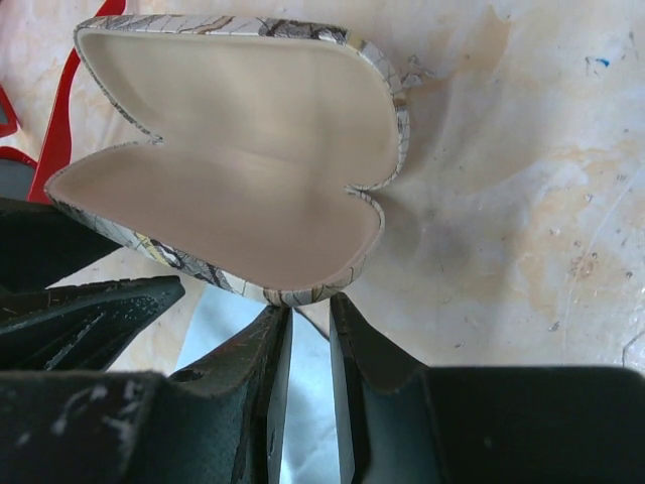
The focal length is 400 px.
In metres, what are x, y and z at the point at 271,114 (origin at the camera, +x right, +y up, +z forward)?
(-0.021, 0.055, 0.165)

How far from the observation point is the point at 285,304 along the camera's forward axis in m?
0.12

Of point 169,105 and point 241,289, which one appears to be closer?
point 241,289

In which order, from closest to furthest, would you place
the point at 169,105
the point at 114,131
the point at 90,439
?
the point at 90,439
the point at 169,105
the point at 114,131

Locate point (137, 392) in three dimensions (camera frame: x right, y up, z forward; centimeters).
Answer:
(-1.5, -1.2, 3.3)

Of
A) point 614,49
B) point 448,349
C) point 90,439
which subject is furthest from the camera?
point 448,349

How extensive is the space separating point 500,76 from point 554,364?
0.327 feet

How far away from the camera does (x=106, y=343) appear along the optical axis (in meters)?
0.17

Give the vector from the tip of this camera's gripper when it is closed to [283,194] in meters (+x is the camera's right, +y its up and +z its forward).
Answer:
(-0.012, 0.042, 0.016)

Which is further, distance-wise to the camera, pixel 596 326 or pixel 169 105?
pixel 169 105

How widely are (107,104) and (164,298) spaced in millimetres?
141

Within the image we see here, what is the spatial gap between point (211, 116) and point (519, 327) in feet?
0.52

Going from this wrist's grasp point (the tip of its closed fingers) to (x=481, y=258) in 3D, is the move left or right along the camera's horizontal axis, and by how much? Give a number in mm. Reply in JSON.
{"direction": "right", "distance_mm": 61}

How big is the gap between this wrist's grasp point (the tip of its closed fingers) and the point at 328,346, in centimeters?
4.1

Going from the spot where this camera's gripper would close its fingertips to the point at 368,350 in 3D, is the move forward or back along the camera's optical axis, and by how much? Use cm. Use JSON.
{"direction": "back", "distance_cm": 6.0}

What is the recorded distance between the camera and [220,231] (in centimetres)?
15.2

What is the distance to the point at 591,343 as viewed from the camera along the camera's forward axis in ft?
0.42

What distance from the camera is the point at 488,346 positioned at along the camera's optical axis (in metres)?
0.14

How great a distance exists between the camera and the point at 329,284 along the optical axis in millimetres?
120

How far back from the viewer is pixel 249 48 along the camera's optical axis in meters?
0.14

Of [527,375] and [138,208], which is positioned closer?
[527,375]

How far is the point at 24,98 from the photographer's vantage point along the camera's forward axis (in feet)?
0.94

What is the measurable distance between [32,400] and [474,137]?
0.14 metres

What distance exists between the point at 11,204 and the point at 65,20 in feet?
0.50

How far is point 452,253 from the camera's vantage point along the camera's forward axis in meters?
0.15

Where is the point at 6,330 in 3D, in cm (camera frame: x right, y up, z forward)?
(-10.4, -2.8, 12.8)

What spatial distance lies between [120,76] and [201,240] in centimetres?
10.1
